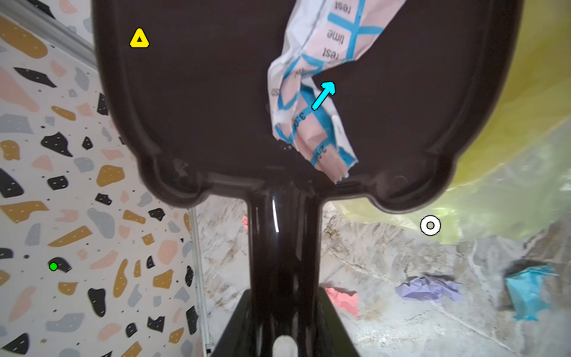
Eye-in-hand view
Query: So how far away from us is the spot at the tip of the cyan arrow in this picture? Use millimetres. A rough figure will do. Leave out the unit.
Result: 88
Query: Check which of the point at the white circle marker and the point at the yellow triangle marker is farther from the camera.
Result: point at the white circle marker
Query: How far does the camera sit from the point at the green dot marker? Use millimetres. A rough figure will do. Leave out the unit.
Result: 323
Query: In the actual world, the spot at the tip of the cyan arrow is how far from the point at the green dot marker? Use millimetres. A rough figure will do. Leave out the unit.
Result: 483
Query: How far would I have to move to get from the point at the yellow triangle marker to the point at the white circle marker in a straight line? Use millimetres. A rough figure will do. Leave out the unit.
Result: 241
